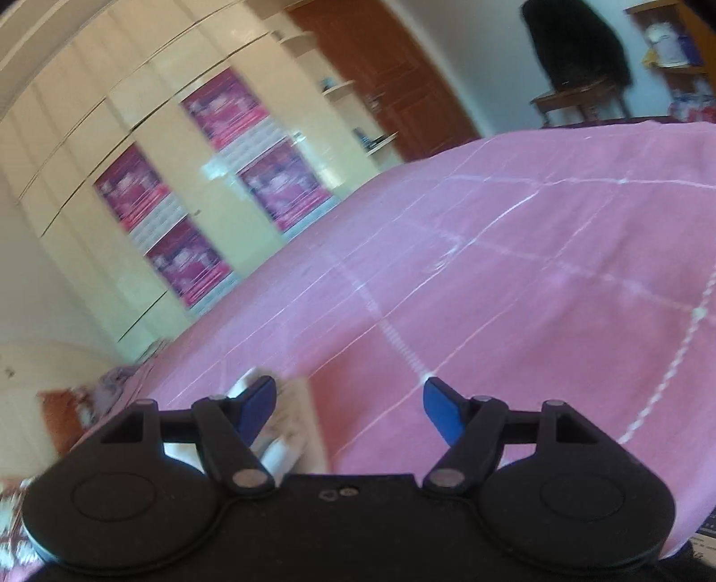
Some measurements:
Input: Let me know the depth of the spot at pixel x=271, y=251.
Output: 199 centimetres.
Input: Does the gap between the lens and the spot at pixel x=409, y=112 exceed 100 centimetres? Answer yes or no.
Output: Yes.
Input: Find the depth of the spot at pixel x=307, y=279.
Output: 68 centimetres.
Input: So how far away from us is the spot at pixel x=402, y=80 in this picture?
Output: 233 centimetres.
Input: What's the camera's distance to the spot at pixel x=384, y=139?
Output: 221 centimetres.
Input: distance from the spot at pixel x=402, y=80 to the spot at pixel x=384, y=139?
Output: 72 centimetres.
